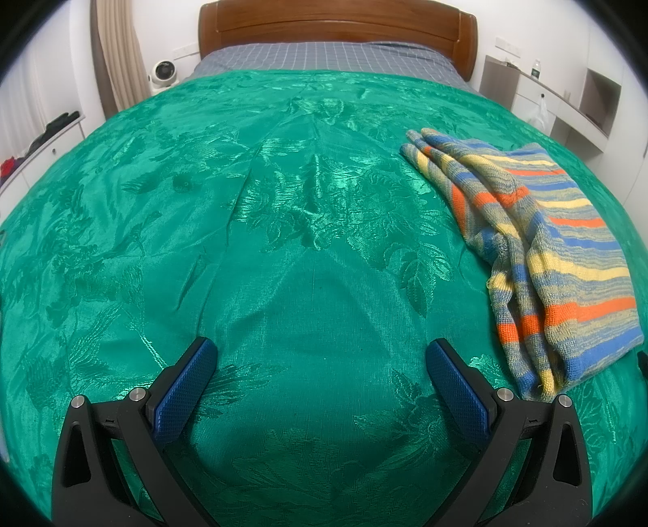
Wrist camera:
the spot at pixel (x=391, y=444) z distance from camera: 73 mm
the spot at pixel (x=225, y=367) z distance from camera: 89 mm
the spot at pixel (x=213, y=227) z distance from camera: 128 mm
the spot at pixel (x=169, y=137) z distance from camera: 218 mm
